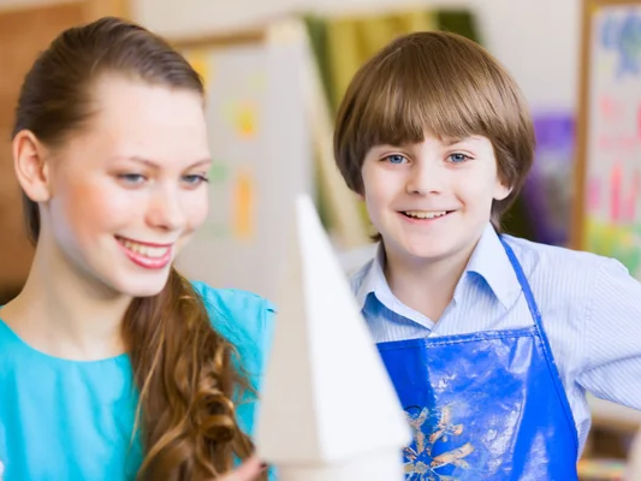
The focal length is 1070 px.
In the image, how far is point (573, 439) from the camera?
1.23m

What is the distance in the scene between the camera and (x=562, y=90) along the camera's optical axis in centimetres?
323

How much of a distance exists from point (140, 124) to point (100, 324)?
236 mm

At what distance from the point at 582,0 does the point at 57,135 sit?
1886 millimetres

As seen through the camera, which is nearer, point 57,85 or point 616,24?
point 57,85

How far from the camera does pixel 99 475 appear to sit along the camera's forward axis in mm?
1102

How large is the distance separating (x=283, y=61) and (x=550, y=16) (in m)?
0.91

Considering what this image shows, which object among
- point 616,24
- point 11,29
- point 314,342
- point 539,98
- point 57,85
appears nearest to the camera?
point 314,342

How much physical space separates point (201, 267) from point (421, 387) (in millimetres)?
2695

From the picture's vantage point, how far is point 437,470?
1.20m

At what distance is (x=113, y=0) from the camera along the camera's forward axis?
160 inches

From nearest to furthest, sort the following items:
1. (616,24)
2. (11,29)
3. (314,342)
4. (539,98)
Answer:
(314,342) → (616,24) → (539,98) → (11,29)

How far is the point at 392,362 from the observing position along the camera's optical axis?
4.12 ft

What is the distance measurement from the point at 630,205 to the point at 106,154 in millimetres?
1845

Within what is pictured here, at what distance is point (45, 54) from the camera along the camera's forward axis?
112 cm

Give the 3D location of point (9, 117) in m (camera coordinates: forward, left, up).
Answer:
(4.33, 1.26, 0.50)

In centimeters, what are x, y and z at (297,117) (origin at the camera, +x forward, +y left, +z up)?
(359, 8, 41)

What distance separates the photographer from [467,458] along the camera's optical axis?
1204 millimetres

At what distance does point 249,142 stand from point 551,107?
3.56ft

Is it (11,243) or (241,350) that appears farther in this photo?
(11,243)

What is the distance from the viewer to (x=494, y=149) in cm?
126

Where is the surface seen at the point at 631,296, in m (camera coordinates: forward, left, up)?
(1.22, -0.36, -0.06)

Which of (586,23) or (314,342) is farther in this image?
(586,23)
